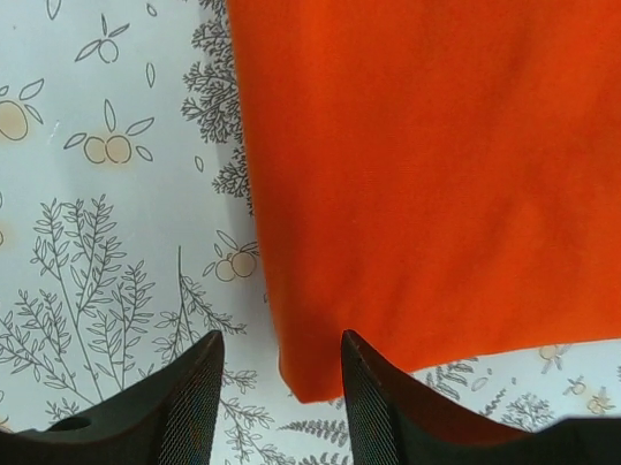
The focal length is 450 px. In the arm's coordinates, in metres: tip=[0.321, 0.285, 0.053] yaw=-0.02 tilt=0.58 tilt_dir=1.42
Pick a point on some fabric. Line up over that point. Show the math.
Fabric: at (449, 152)
Going straight down, the gripper lands at: (276, 314)
Offset right in the image ~ 0.061 m
Offset up in the image ~ 0.059 m
Image right, in the arm's axes = (cos(yaw), sin(yaw)) = (cos(-0.02), sin(-0.02)) = (1.000, -0.020)
Image up, in the arm's axes = (-sin(yaw), cos(yaw)) = (0.020, 1.000)
Move = offset right * image right + offset up * image up = 0.061 * (1.000, -0.020) + 0.059 * (0.020, 1.000) = (0.062, 0.058) m
Target = tip + move = (0.321, 0.285) + (0.062, 0.058) = (0.383, 0.343) m
Length of the move = sqrt(0.062**2 + 0.058**2) = 0.085 m
Lined up already (within 0.02 m)? 0.085 >= 0.02, so no
